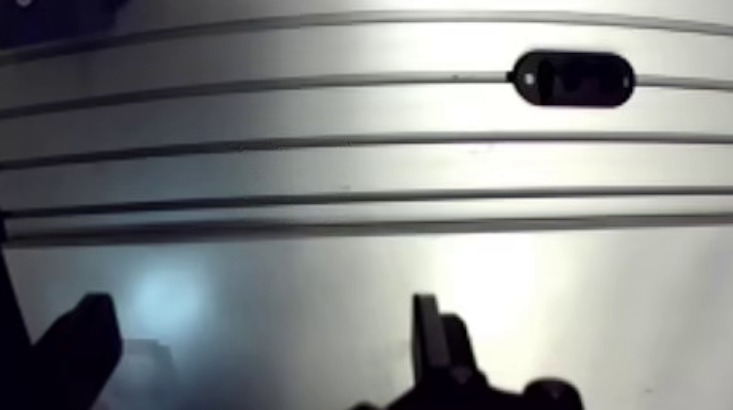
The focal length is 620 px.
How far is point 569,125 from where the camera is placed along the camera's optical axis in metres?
0.491

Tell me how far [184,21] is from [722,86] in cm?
46.7

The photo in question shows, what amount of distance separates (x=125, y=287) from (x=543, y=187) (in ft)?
1.279

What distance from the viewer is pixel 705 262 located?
0.519 m

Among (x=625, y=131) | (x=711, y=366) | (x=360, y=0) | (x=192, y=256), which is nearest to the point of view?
(x=360, y=0)

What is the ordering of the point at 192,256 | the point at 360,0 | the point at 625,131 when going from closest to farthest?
the point at 360,0
the point at 625,131
the point at 192,256

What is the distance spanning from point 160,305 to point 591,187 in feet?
1.335

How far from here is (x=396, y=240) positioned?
0.520 metres

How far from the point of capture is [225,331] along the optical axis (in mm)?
557

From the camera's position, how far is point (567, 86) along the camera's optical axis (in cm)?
46.0

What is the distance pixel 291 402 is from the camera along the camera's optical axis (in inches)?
23.05

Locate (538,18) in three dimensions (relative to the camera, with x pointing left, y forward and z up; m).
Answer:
(-0.138, 0.464, 0.151)

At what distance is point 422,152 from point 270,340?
22.5cm

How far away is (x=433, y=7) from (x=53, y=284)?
43.3 centimetres

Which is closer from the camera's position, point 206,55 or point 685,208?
point 206,55

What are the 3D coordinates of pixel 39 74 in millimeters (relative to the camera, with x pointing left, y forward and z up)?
(290, 480, 120)

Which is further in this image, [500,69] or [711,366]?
[711,366]

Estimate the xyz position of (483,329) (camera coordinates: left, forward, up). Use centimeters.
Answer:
(-10.7, 55.0, -11.4)

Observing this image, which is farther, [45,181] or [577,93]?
[45,181]

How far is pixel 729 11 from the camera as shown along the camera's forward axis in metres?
0.446

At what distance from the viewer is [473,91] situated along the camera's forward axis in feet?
1.586

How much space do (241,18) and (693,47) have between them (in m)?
0.379

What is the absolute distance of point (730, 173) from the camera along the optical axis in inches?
19.70
